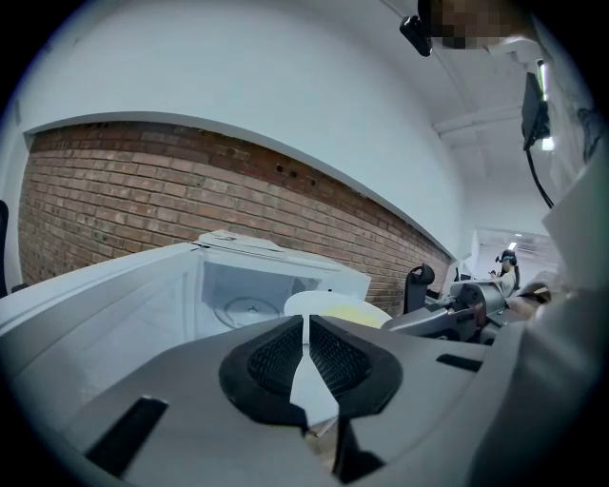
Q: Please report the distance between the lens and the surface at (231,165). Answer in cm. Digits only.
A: 58.0
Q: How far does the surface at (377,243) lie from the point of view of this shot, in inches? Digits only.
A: 40.0
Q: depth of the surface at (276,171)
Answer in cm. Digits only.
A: 66.6
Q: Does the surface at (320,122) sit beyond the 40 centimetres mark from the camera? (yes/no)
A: Yes
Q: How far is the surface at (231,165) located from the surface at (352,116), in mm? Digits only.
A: 708
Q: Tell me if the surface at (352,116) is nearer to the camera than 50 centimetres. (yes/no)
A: No
